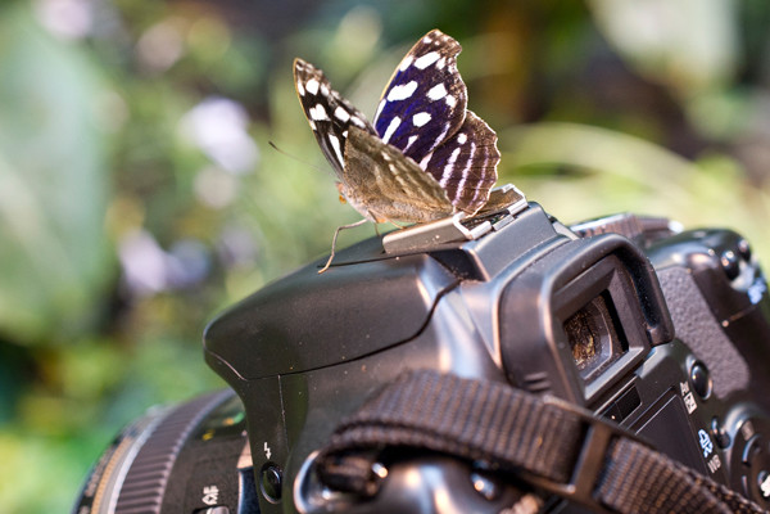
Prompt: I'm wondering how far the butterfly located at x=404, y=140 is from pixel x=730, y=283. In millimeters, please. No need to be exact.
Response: around 80 mm

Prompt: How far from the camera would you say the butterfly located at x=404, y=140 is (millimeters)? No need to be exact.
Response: around 231 mm

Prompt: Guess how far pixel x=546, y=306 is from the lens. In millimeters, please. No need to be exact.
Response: around 196 mm

